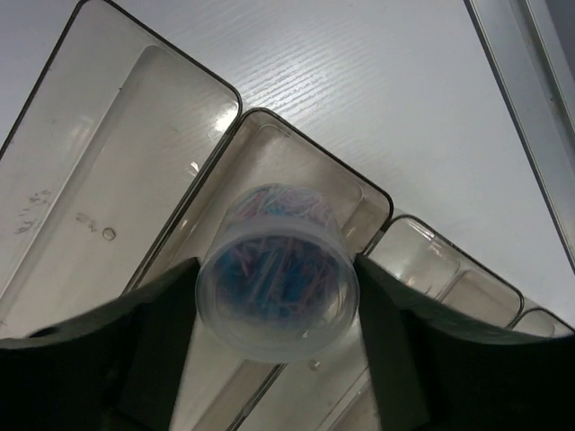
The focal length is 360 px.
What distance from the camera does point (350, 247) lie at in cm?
22.0

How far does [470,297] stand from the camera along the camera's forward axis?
0.223m

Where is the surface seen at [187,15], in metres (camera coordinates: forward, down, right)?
(0.196, -0.113, -0.057)

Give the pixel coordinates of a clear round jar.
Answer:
(276,274)

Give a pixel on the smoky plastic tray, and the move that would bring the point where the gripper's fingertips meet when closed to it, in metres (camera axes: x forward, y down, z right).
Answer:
(117,117), offset (0.056, -0.078, -0.095)

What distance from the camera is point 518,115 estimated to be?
0.216 metres

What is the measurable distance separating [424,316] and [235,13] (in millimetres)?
188

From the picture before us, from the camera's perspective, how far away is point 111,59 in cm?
19.8

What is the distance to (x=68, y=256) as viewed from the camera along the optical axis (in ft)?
0.723

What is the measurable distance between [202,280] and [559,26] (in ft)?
0.805

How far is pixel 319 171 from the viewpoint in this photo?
21.1 centimetres

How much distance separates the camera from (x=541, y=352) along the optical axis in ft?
0.138

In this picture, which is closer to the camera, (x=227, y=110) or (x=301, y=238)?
(x=301, y=238)

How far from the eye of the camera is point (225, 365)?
234 millimetres

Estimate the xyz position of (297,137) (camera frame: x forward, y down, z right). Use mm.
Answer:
(207, -47, 5)

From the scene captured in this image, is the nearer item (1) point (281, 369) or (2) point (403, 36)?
(2) point (403, 36)

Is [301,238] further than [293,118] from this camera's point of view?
No

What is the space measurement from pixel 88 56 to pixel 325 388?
250mm

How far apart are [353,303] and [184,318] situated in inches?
2.44
